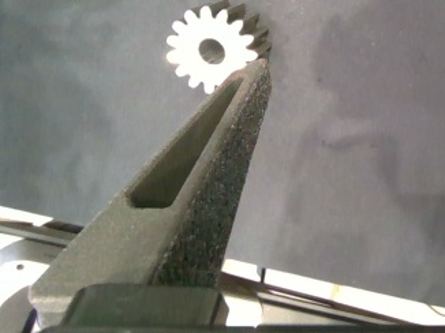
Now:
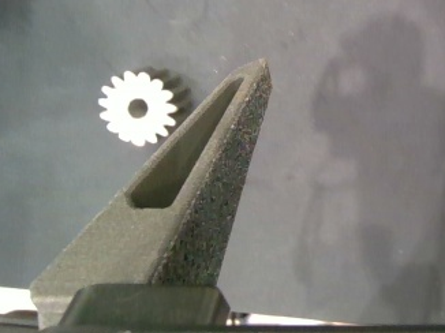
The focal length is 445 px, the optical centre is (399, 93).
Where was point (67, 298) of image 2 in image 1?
on the gripper
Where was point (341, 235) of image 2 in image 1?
[421, 213]
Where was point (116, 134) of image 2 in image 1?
[184, 78]
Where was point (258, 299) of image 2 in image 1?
[321, 265]
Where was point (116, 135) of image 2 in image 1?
[183, 80]
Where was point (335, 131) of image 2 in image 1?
[433, 100]
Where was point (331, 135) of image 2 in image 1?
[428, 104]
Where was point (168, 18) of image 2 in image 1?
out of view
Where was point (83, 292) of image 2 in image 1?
on the gripper
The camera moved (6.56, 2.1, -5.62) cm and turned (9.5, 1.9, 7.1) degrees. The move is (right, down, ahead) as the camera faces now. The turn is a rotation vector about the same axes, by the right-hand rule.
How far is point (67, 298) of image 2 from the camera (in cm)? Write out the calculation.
Same point in image 1: it moves with the camera, so can't triangulate
Estimated depth ≈ 6.1 cm
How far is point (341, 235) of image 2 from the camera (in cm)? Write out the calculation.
Same point in image 1: (421, 213)
Lens distortion: small
With the camera's turn undone = (421, 213) rotated by (-9.5, -1.9, -7.1) degrees = (427, 293)
Shift in x = 427 − 341 = 86 px
Pixels from centre = 427 − 399 = 28 px
Depth = (focal length × move right − pixels from centre × move ahead) ÷ shift = (445 × 6.56 − 28 × (-5.62)) ÷ 86 = (2919.2 − (-157.36)) ÷ 86 = 3076.56 ÷ 86 = 35.8 cm
